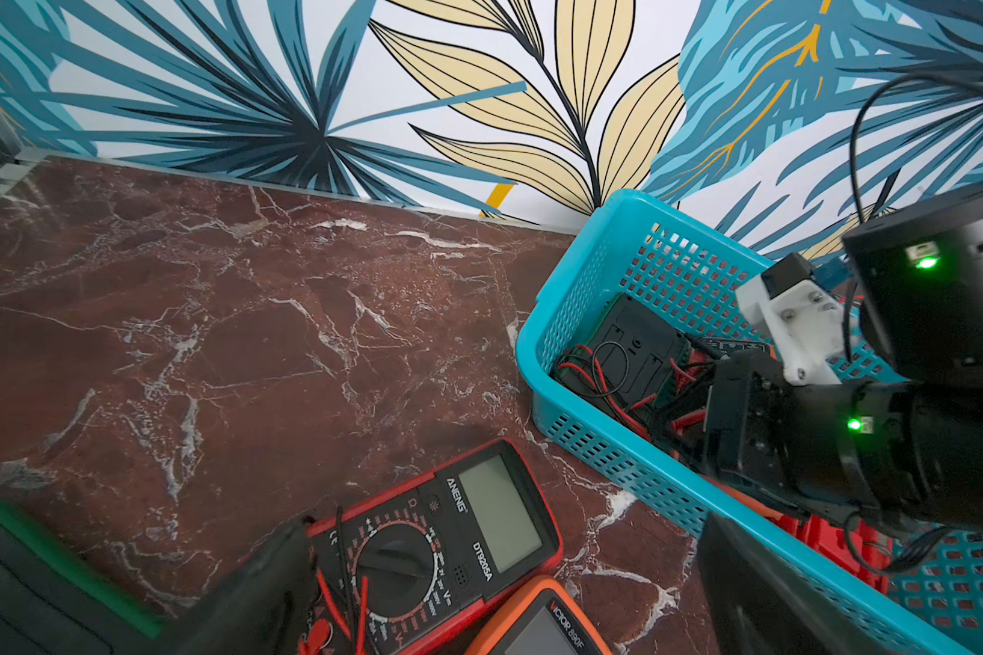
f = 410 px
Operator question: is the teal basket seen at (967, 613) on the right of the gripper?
yes
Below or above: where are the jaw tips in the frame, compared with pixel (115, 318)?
below
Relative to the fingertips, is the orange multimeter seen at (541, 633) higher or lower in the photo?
lower
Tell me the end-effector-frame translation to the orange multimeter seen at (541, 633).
right by 0.8 inches, down by 6.6 inches, forward by 2.5 inches
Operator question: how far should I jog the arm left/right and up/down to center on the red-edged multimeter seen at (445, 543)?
left by 1.5 inches, down by 5.8 inches
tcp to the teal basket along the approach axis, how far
approx. 3.4 inches
